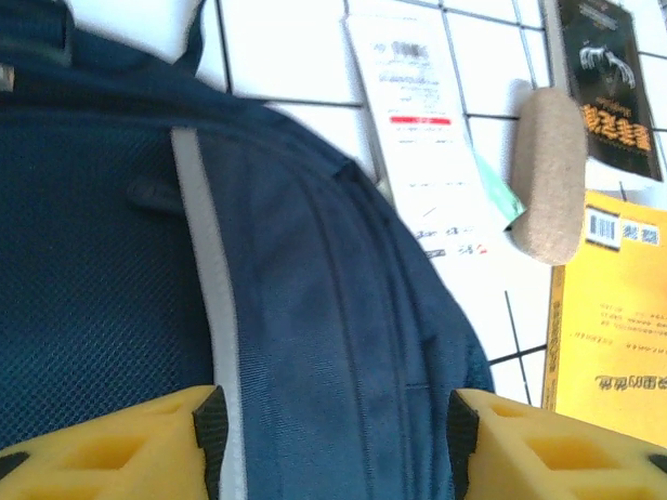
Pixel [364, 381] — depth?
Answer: about 184mm
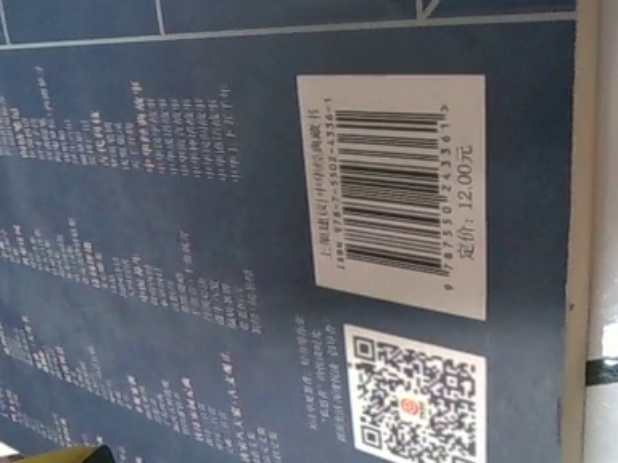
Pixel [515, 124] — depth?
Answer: about 75mm
